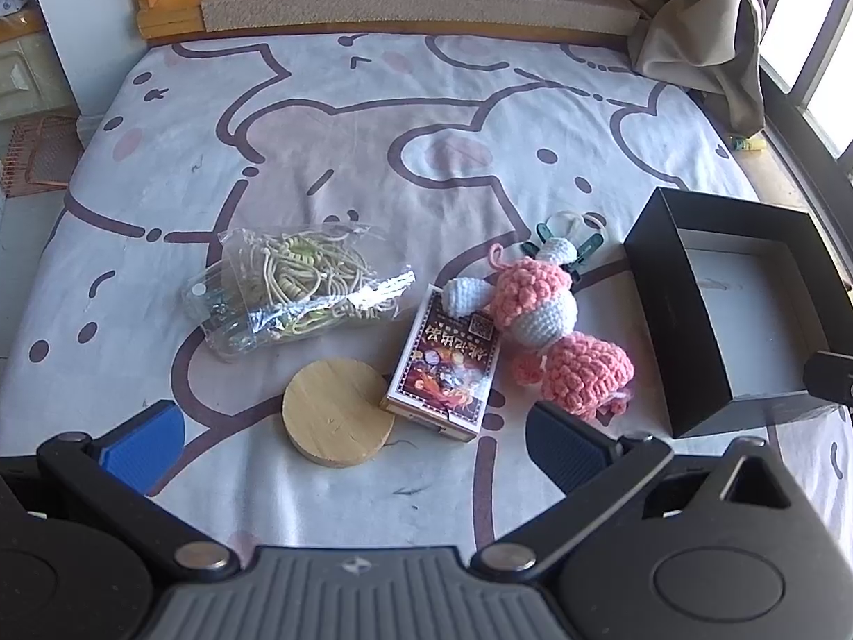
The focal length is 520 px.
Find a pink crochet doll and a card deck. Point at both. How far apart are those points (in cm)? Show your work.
Pink crochet doll: pixel (544, 327), depth ~ 29.3 cm
Card deck: pixel (443, 365), depth ~ 30.5 cm
Difference across the image ~ 6.4 cm
Depth difference = 30.5 - 29.3 = 1.2 cm
Total distance = sqrt(difference across the image**2 + depth difference**2) = sqrt(6.4**2 + 1.2**2) = 6.5 cm
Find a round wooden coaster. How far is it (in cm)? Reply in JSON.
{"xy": [339, 411], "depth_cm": 30.1}
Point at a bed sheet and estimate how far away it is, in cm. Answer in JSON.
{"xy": [357, 139], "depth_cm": 45.6}
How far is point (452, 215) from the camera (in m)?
0.40
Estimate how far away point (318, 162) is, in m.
0.44
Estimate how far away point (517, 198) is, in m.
0.41
